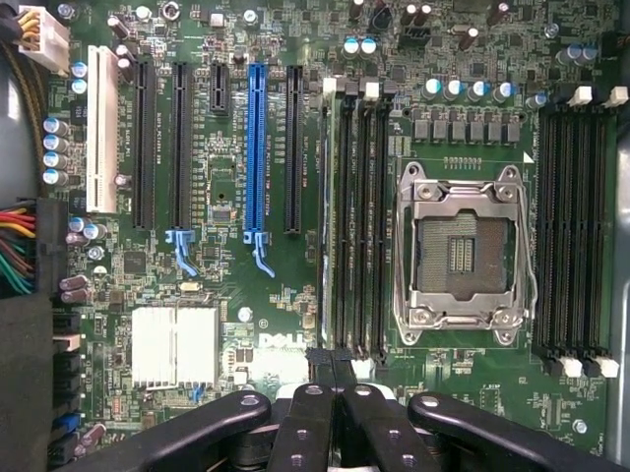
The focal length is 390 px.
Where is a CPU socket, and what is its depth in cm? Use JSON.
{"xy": [463, 261], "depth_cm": 21.9}
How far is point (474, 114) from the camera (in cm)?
21.9
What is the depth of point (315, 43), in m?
0.216
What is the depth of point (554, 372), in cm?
20.6
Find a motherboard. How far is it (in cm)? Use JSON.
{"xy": [375, 179], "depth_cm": 21.7}
